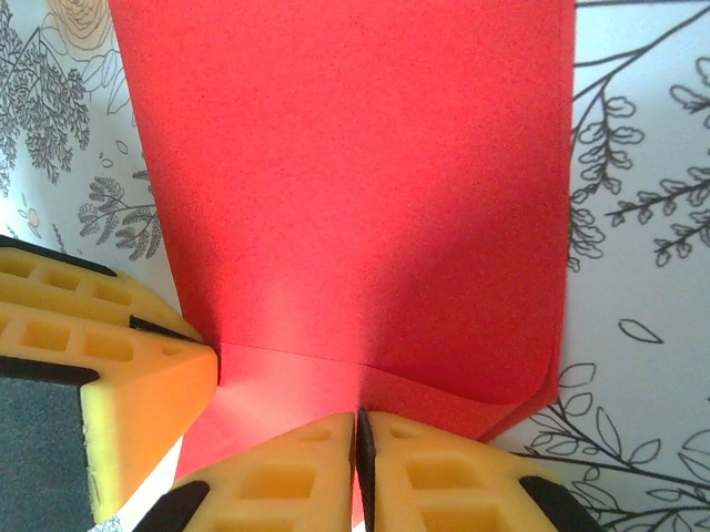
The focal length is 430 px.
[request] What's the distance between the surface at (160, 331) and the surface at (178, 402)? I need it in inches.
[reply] 0.8
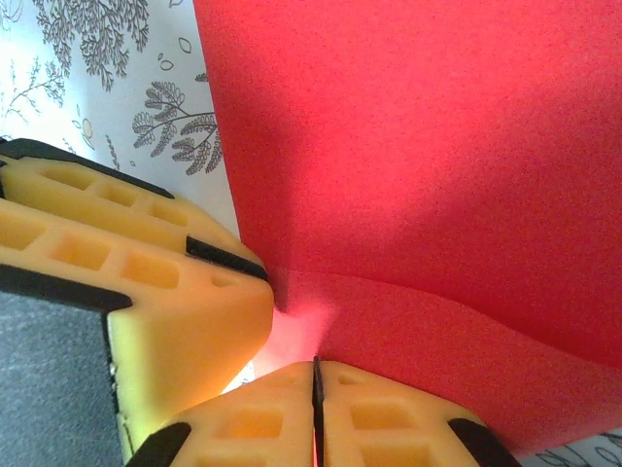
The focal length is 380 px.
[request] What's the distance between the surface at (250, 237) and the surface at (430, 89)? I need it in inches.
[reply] 2.2
